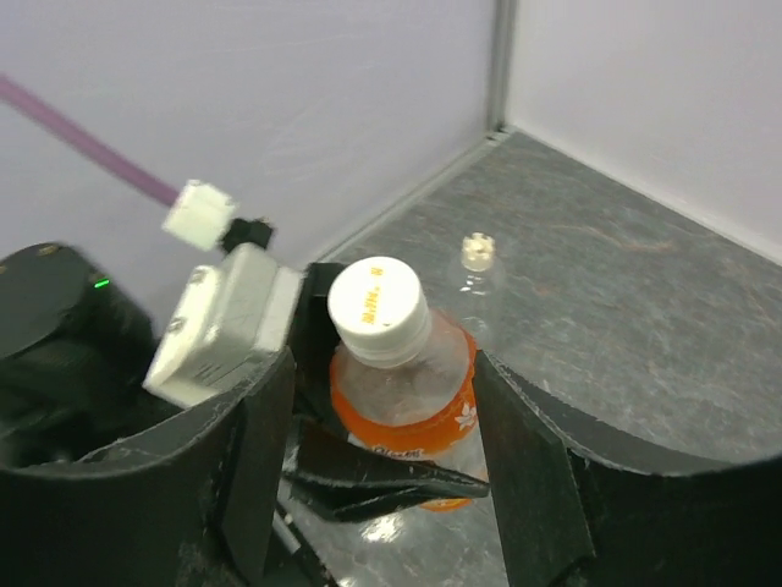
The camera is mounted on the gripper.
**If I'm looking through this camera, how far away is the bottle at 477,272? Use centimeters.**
51.5 centimeters.

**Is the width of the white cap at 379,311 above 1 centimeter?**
Yes.

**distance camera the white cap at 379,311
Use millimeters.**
145 millimeters.

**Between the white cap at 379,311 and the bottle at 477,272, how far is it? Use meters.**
0.384 meters.

